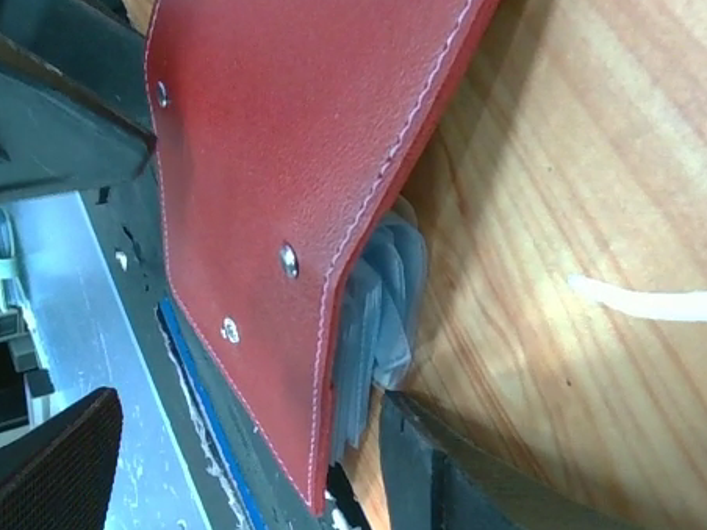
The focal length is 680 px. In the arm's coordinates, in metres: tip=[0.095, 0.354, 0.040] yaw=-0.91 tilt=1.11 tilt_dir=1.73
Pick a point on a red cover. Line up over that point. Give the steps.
Red cover: pixel (315, 38)
Where the gripper would land: (295, 392)
Offset right in the picture ≈ 0.006 m
Offset up in the picture ≈ 0.076 m
Picture right, in the arm's axes = (cos(yaw), sin(yaw)) = (cos(-0.91), sin(-0.91)) = (0.614, -0.790)
Picture up, in the arm's axes = (-sin(yaw), cos(yaw)) = (0.790, 0.614)
Move = offset right × picture right + offset up × picture up = 0.006 × (0.614, -0.790) + 0.076 × (0.790, 0.614) = (0.064, 0.042) m
Goal = tip + move = (0.095, 0.354) + (0.064, 0.042) = (0.159, 0.396) m
Length of the move = √(0.064² + 0.042²) = 0.077 m
Already lined up (within 0.02 m)? 0.077 ≥ 0.02, so no
